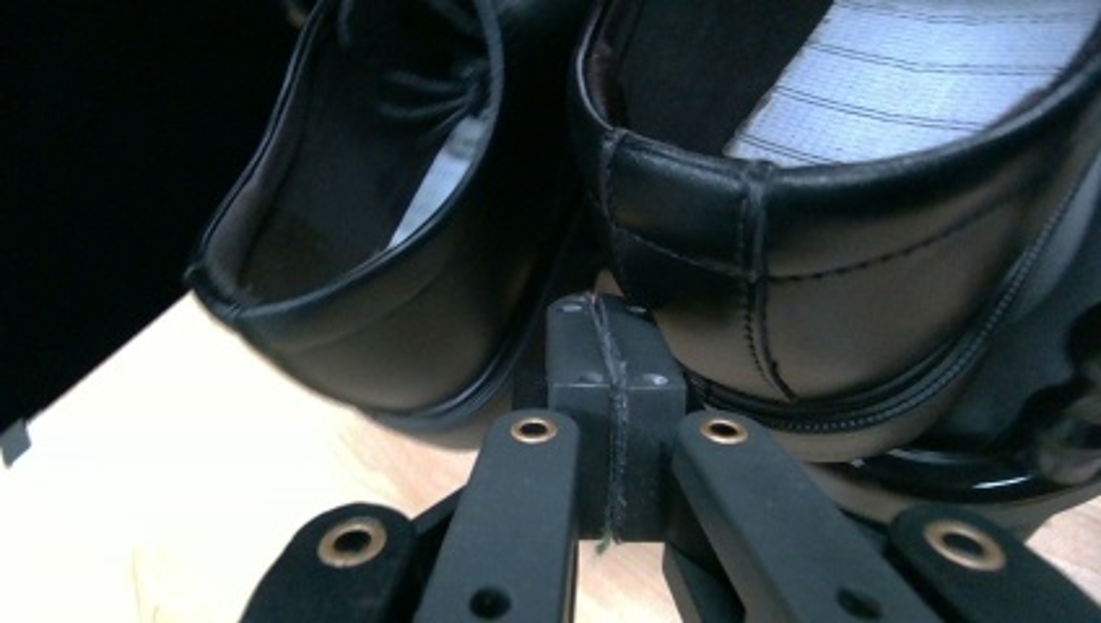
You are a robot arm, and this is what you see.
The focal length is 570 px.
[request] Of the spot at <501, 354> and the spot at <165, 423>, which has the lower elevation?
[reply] the spot at <165, 423>
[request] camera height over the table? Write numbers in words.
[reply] twenty-five centimetres
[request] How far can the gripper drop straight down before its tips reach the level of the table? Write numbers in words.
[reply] sixteen centimetres
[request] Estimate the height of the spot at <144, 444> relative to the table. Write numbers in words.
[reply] zero centimetres
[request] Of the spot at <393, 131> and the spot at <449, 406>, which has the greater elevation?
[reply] the spot at <393, 131>
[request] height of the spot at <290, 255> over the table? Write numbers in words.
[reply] sixteen centimetres
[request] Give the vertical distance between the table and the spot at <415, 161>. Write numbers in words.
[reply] fifteen centimetres
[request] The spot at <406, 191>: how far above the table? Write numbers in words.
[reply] fourteen centimetres
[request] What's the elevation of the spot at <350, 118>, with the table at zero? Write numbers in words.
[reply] seventeen centimetres
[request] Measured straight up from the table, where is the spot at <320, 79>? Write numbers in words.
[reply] nineteen centimetres
